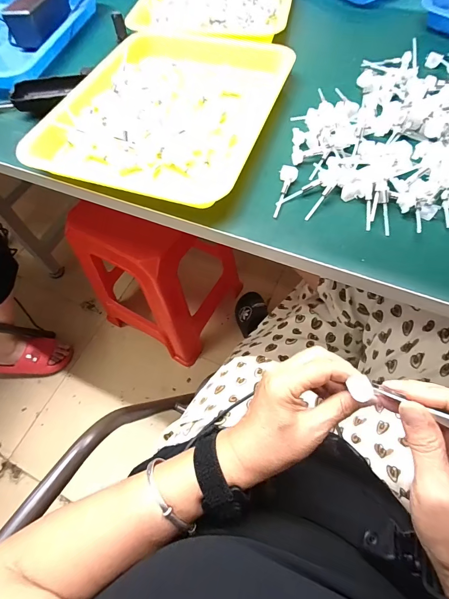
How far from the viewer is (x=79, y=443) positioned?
36.8 cm

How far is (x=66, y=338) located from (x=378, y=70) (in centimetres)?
112.6

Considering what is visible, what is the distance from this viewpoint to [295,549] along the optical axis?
0.943 feet

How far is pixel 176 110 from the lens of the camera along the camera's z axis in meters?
0.419

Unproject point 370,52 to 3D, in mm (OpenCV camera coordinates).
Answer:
(231, -390, 506)

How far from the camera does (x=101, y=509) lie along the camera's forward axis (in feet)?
0.861

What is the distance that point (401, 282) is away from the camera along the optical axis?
0.977ft

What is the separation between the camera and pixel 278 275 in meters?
1.161

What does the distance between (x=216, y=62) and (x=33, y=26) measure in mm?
326

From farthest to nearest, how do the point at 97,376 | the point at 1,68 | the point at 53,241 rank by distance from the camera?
the point at 53,241
the point at 97,376
the point at 1,68

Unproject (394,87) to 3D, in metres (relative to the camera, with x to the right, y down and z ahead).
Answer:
(0.228, -0.284, 0.428)

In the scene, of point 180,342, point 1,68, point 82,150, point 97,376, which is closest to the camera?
point 82,150

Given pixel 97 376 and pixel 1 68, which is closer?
pixel 1 68

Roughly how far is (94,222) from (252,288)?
2.019 feet

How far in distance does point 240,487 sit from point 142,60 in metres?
0.570

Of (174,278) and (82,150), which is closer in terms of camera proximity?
(82,150)

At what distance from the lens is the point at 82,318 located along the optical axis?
114.9 centimetres

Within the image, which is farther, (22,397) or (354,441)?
(22,397)

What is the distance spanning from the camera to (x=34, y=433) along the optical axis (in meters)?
0.954

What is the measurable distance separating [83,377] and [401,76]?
1072 millimetres

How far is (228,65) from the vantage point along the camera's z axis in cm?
47.1

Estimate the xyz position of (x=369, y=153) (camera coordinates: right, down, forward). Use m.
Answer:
(0.164, -0.165, 0.361)

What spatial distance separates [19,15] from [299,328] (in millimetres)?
670
